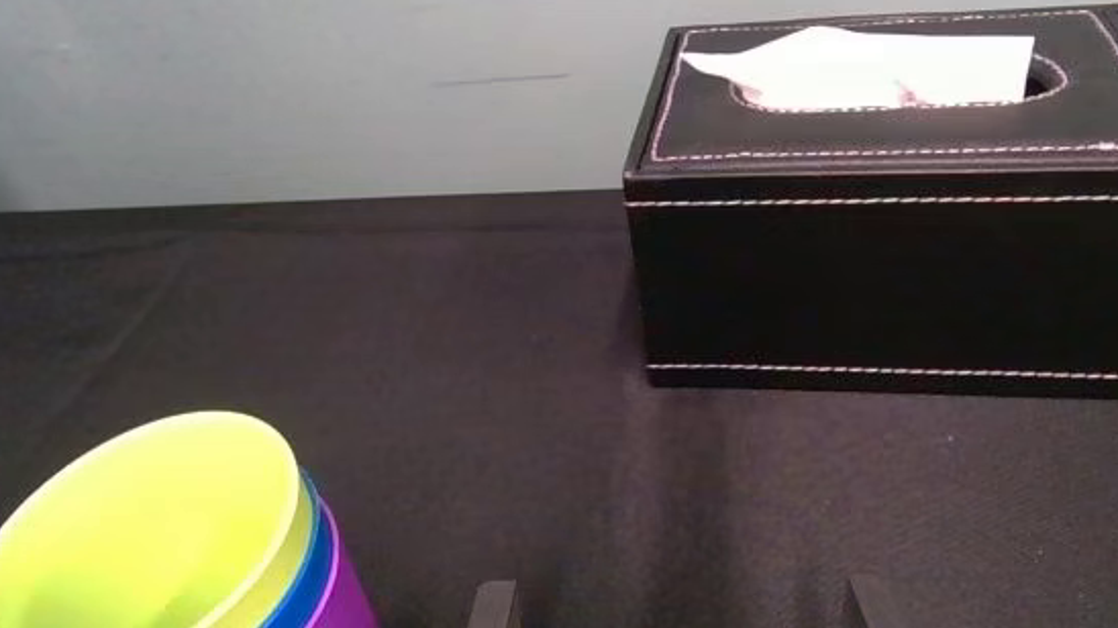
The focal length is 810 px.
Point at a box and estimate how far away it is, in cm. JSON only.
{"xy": [1068, 241], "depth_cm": 24.6}
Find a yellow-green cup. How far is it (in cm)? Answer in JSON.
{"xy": [158, 549], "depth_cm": 19.1}
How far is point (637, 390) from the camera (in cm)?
32.1
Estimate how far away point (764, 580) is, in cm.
25.2
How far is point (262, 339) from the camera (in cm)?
37.4
